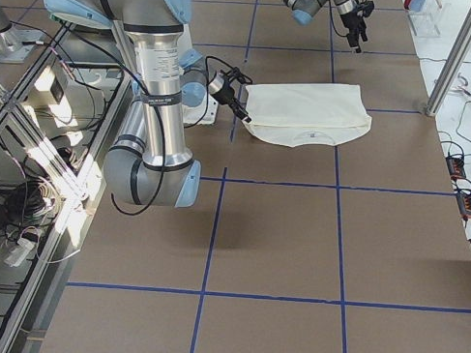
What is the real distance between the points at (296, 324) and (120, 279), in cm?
52.3
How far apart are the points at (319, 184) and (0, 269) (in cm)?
170.1
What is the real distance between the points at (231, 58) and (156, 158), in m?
1.006
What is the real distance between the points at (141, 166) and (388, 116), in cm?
101.3
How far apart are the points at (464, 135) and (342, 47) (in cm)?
68.6
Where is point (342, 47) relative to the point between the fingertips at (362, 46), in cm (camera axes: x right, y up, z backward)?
-5.5, 5.6, -14.7
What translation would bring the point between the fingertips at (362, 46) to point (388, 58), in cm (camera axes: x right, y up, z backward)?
14.5, -1.6, -9.3
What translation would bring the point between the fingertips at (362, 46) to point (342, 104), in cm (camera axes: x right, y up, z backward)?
-10.7, -28.1, 11.2
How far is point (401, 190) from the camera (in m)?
1.234
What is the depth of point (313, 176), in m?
1.262
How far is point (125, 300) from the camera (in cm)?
100.6
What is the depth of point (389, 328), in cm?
96.7
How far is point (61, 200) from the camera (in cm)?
203.3
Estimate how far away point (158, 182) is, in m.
0.827
